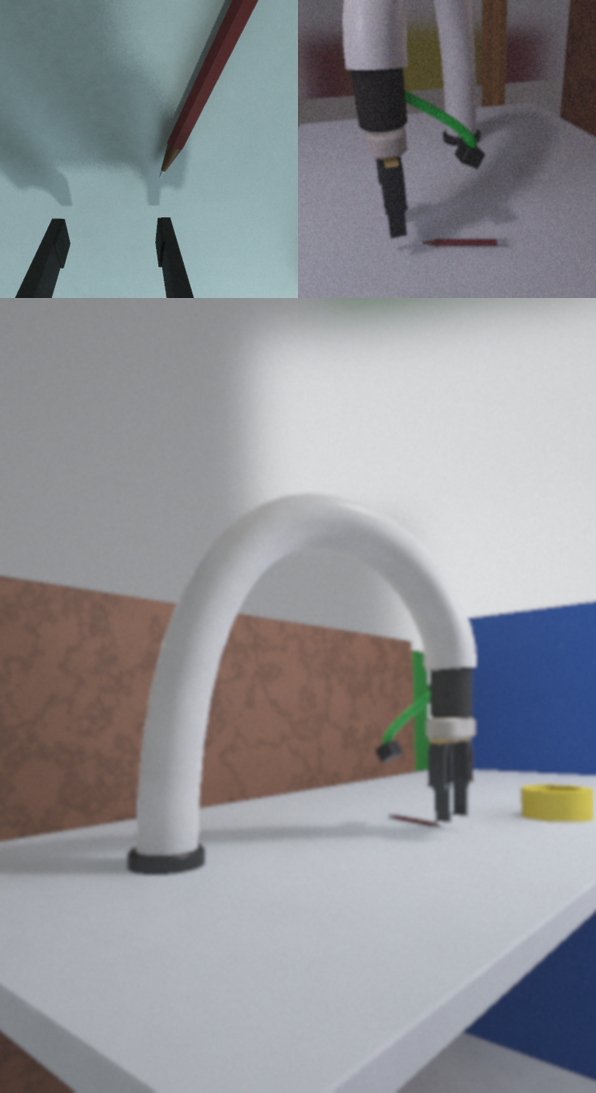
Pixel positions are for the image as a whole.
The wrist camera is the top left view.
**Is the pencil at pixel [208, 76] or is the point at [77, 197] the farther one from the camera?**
The point at [77, 197]

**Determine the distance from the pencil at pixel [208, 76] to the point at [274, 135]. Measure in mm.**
~58 millimetres

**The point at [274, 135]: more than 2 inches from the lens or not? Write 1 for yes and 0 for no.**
1

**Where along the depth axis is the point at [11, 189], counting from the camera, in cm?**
~12.4 centimetres

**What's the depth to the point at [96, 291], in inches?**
~7.4 inches

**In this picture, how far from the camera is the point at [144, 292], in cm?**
~19.4 centimetres

